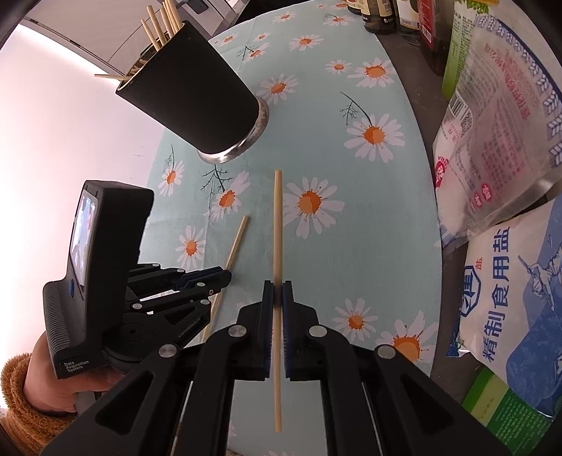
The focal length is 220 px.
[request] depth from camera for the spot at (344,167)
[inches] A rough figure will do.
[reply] 8 in
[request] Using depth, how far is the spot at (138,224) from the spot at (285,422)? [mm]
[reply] 225 mm
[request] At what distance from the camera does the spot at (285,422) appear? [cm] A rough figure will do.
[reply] 16 cm
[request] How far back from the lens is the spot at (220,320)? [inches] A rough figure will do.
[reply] 9 in
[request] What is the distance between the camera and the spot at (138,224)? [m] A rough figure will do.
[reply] 0.09 m
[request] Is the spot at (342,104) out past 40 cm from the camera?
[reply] No
